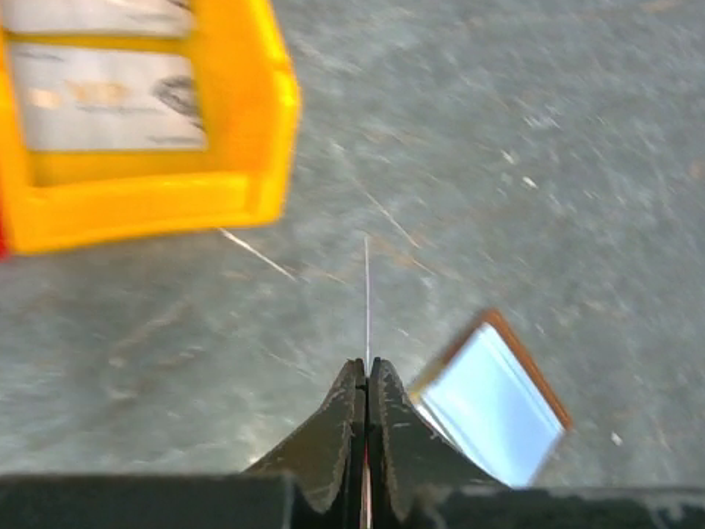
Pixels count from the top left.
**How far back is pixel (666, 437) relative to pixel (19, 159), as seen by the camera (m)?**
Depth difference is 0.223 m.

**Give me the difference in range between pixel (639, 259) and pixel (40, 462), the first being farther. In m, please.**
Pixel (639, 259) is 0.226 m farther back.

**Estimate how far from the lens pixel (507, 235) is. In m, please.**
Depth: 0.411 m.

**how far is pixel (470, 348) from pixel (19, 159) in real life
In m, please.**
Just about 0.258 m.

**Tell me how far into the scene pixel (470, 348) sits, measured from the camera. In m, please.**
0.358 m from the camera.

